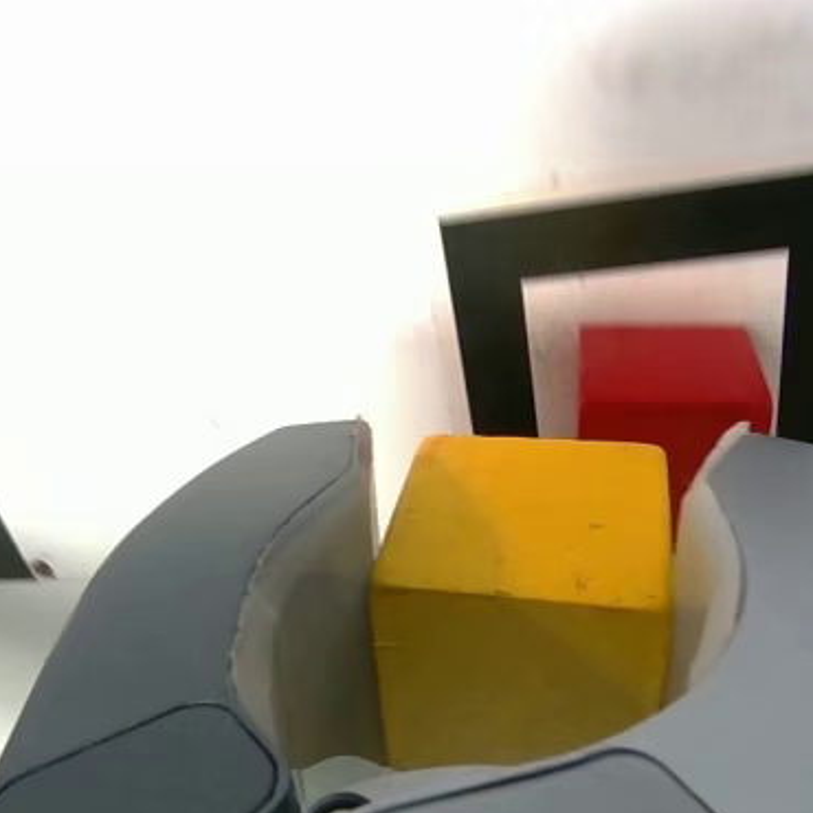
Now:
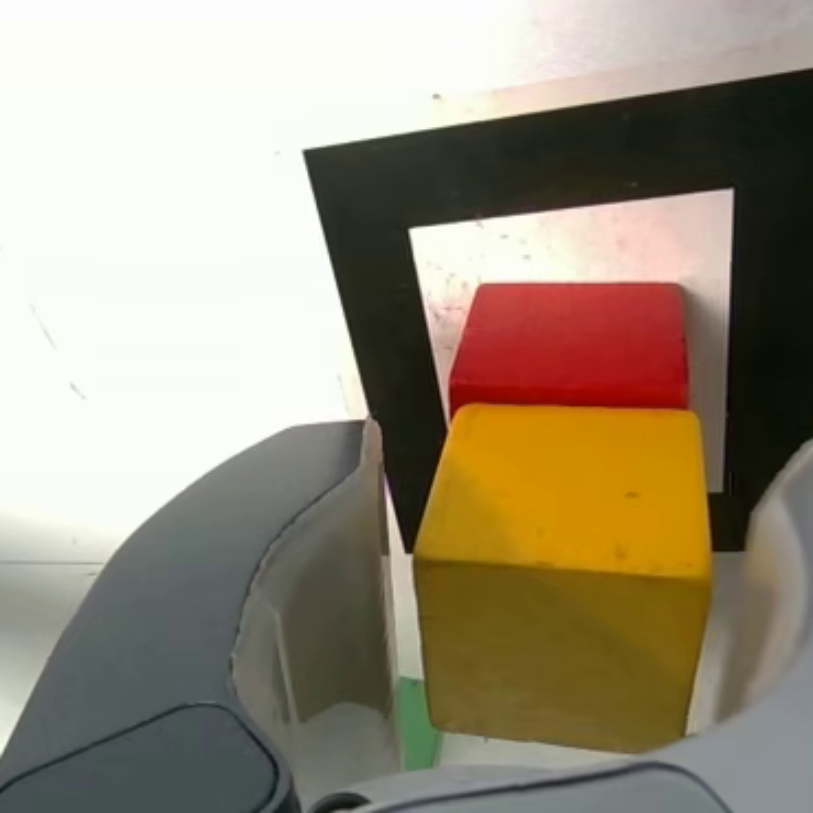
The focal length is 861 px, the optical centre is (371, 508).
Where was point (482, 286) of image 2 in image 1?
[582, 327]
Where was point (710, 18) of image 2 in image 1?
[774, 124]
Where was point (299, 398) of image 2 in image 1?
[408, 421]
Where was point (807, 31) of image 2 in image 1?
out of view
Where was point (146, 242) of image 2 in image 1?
[292, 293]
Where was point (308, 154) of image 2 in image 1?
[442, 221]
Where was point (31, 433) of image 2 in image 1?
[162, 459]
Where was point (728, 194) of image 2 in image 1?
[784, 252]
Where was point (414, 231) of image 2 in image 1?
[525, 281]
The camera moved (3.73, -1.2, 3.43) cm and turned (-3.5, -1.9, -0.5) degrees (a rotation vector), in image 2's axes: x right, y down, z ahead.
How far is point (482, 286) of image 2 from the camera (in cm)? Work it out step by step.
Same point in image 1: (582, 327)
Lens distortion: small
Without the rotation = (582, 327) rotated by (3.5, 1.9, 0.5) degrees = (618, 271)
Disparity in x = 618 - 482 = 136 px
Pixels from centre = 618 - 371 = 247 px
Depth = (focal length · move right - pixels from centre · move ahead) / disparity = (861 · 3.73 - 247 · 3.43) / 136 = (3211.53 - 847.21) / 136 = 2364.32 / 136 = 17.4 cm
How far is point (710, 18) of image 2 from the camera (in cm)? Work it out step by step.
Same point in image 1: (774, 124)
Lens distortion: small
Without the rotation = (774, 124) rotated by (3.5, 1.9, 0.5) degrees = (826, 56)
Disparity in x = 826 - 710 = 116 px
Pixels from centre = 826 - 371 = 455 px
Depth = (focal length · move right - pixels from centre · move ahead) / disparity = (861 · 3.73 - 455 · 3.43) / 116 = (3211.53 - 1560.65) / 116 = 1650.88 / 116 = 14.2 cm
